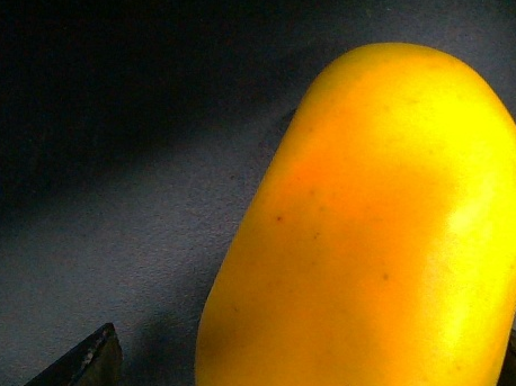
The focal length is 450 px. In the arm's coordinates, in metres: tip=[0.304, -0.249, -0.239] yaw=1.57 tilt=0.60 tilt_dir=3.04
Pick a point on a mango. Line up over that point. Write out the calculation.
Mango: at (371, 276)
Where the gripper would land: (293, 335)
Gap right in the picture ≈ 0.007 m
Gap up in the picture ≈ 0.014 m
Picture right, in the arm's axes = (cos(yaw), sin(yaw)) = (cos(1.57), sin(1.57)) = (0.001, 1.000)
Picture up, in the arm's axes = (-sin(yaw), cos(yaw)) = (-1.000, 0.001)
Move = gap right × picture right + gap up × picture up = 0.007 × (0.001, 1.000) + 0.014 × (-1.000, 0.001) = (-0.014, 0.007) m
Goal = tip + move = (0.304, -0.249) + (-0.014, 0.007) = (0.290, -0.242) m
Distance to move = √((-0.014)² + 0.007²) = 0.016 m
Lined up before the move (within 0.02 m)? 0.016 < 0.02, so yes
